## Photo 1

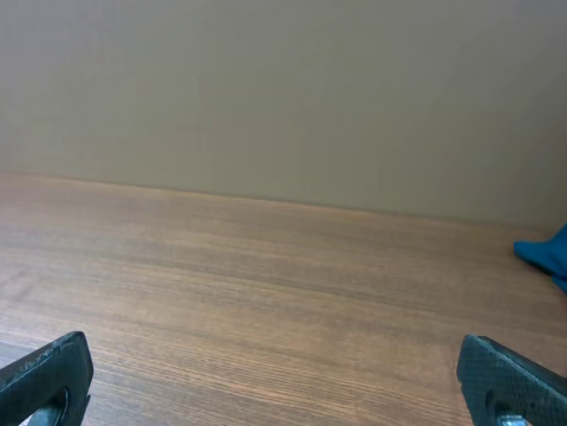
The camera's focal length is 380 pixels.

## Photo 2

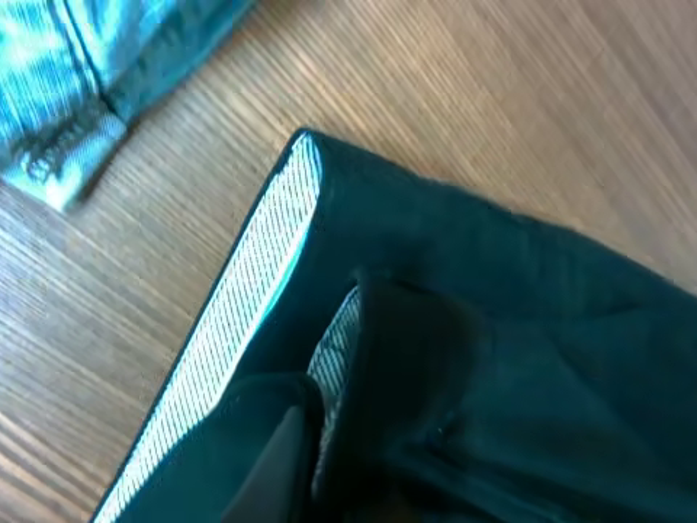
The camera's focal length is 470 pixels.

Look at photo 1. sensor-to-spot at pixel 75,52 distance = 0.622 metres
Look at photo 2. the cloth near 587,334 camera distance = 0.222 metres
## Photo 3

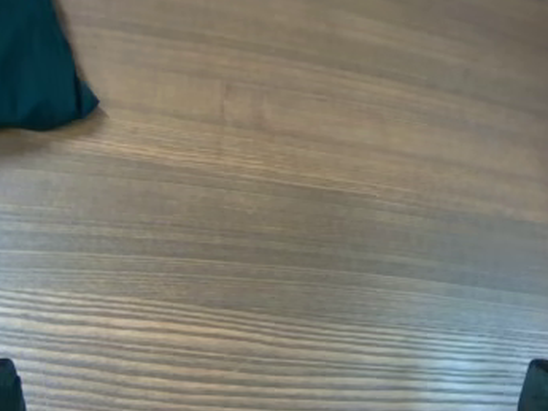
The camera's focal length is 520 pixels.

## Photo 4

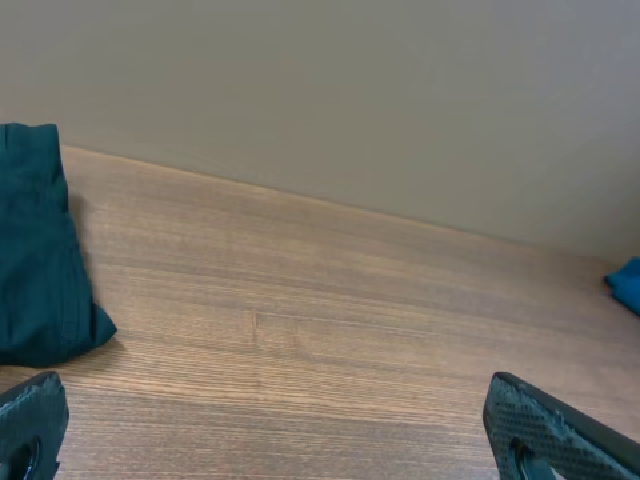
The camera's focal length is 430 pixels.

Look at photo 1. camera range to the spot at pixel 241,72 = 0.571 metres
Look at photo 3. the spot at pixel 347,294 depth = 0.427 metres
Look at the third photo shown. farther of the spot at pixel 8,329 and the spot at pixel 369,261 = the spot at pixel 369,261
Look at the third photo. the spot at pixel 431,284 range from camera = 0.456 metres
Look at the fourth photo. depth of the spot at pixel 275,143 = 0.589 metres
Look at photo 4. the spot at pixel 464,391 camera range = 0.387 metres
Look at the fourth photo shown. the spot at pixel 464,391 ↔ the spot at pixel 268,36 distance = 0.437 metres
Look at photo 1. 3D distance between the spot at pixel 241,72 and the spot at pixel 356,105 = 0.177 metres
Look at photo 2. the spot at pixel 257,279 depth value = 0.164 metres
